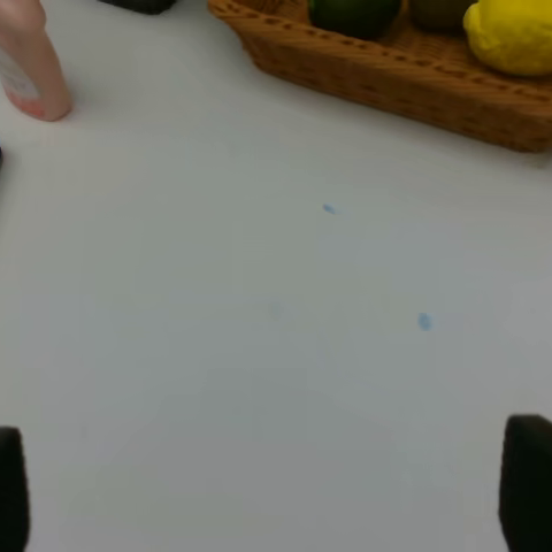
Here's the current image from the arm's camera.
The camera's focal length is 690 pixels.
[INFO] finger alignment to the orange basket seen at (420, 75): Right 0.110 m, up 0.026 m
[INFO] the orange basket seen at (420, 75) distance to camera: 0.446 m
